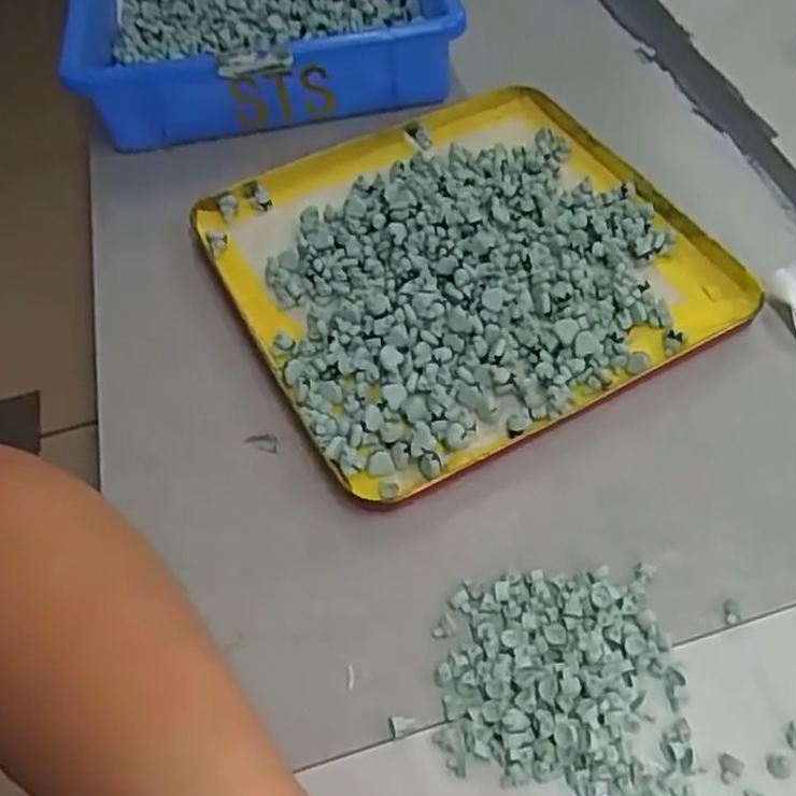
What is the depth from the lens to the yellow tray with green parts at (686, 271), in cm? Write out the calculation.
Opposite edges: (272, 375), (648, 180)
Actual span across the line of sight ≈ 23.6 cm
Span in pixels = √((648 - 272)² + (375 - 180)²) = 424 px
Focal length ≈ 800 px
Depth = focal length · actual span / span in pixels = 800 · 23.6 / 424 = 44.5 cm
